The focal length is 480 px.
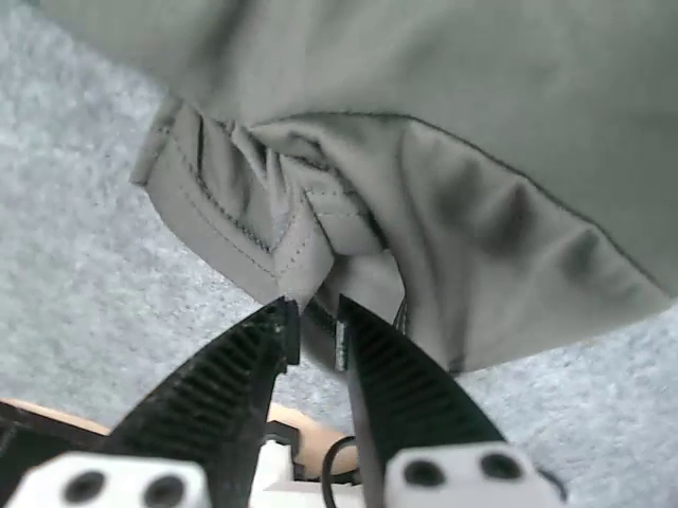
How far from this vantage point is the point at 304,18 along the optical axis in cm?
11.1

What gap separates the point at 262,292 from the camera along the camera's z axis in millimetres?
156

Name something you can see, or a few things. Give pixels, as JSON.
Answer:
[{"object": "olive shirt", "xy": [424, 138]}]

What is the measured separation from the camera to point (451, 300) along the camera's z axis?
0.152 meters

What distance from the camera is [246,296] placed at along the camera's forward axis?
165 millimetres

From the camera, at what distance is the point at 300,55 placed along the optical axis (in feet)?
0.375

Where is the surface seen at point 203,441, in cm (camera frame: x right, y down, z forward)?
(-2.2, 3.4, 8.4)

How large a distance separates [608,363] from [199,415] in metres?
0.156

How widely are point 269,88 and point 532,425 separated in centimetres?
17.1

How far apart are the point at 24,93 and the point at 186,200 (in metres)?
0.049

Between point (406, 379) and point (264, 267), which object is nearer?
point (406, 379)

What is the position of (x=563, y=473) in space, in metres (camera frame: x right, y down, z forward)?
(0.105, 0.102, 0.219)

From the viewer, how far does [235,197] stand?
0.456 feet

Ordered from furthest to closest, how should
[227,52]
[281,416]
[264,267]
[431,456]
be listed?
[281,416], [264,267], [227,52], [431,456]

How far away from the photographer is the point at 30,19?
117 millimetres

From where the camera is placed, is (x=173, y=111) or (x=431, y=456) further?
(x=173, y=111)

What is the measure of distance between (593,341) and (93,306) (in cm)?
17.6

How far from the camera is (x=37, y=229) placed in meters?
0.151
